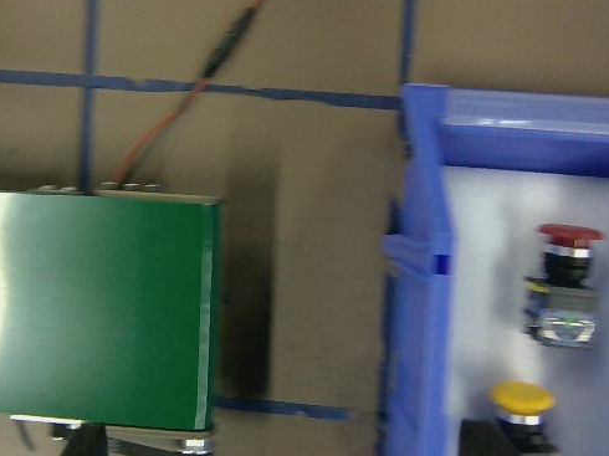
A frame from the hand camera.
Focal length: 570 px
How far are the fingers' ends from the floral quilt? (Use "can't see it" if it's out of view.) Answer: can't see it
Any red button in view? Yes or no? Answer: yes
Locate the yellow button and estimate the distance from the camera (meters). (Use "can't see it" if it's out of view.) Answer: (522, 396), 0.385 metres
